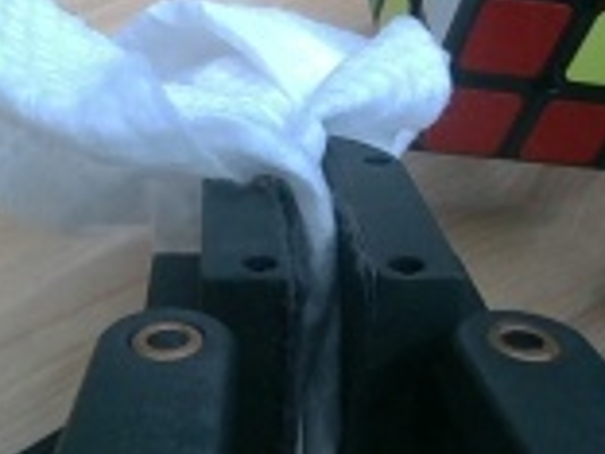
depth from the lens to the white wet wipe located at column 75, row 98 10.2 cm
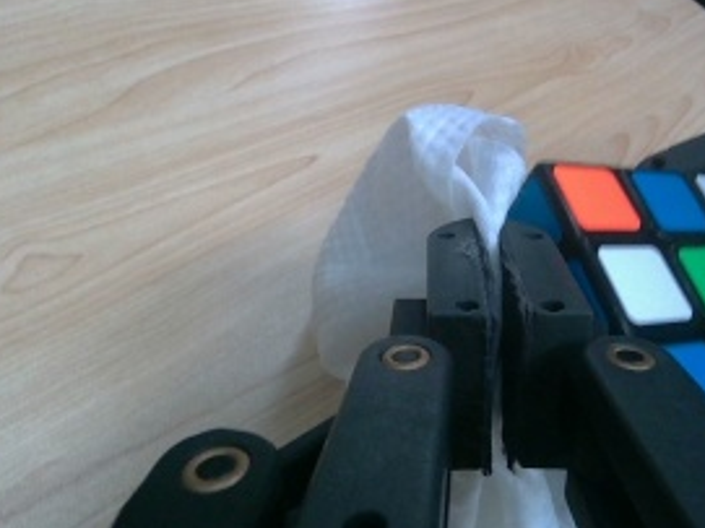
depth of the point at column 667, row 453 4.9 cm
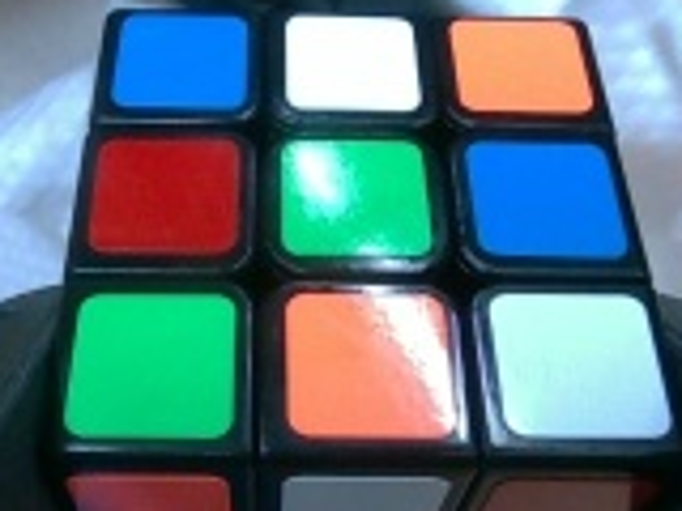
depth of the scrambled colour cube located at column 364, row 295 7.7 cm
